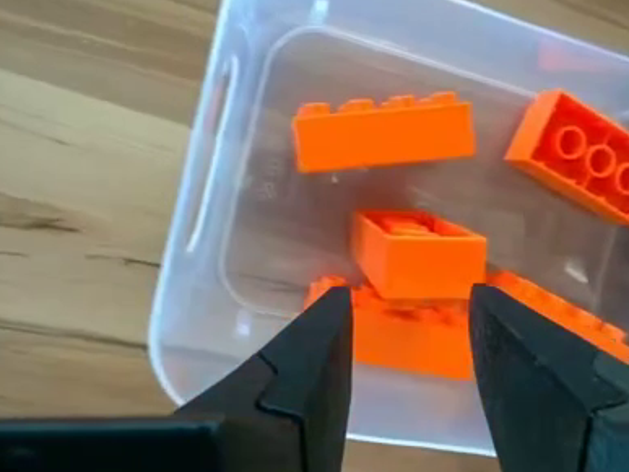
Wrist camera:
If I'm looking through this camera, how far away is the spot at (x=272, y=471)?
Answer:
~5.0 centimetres
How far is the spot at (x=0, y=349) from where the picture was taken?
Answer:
~21.9 centimetres
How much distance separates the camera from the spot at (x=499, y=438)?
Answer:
~8.7 centimetres
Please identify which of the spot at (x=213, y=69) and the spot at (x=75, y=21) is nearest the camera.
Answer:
the spot at (x=213, y=69)
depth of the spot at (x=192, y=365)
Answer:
~22.9 centimetres
